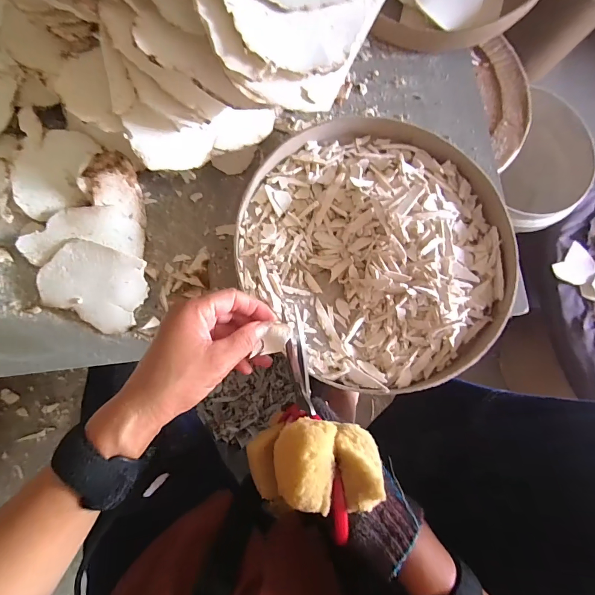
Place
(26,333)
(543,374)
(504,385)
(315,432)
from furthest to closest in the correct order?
(504,385)
(543,374)
(26,333)
(315,432)

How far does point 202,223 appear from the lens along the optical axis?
0.410 metres

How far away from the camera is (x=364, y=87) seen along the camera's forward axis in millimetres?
462

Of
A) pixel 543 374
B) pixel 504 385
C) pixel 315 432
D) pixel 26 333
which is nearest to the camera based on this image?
pixel 315 432

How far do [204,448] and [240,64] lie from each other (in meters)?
0.444

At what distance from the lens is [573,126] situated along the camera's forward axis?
0.714 meters

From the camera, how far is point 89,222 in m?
0.381

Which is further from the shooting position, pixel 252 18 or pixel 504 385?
pixel 504 385

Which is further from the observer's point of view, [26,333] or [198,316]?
[26,333]

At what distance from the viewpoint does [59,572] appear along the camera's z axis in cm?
23.9

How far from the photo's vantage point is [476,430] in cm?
39.9

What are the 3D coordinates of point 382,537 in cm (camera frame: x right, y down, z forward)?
(6.2, 17.6, 26.0)

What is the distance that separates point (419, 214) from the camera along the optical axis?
0.388 meters

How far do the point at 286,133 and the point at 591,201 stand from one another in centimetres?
67.7

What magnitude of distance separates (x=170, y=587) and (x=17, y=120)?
0.485 m

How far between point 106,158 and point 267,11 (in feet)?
0.716

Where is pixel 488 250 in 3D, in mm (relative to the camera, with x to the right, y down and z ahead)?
(220, -54, 409)

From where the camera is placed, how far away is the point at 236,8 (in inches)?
10.17

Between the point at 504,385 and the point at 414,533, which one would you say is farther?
the point at 504,385

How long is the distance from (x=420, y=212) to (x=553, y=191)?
583mm

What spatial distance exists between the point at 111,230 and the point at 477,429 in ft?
1.509

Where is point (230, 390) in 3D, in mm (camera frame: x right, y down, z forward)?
(-141, 195, 746)

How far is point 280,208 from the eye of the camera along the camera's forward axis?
40.5cm
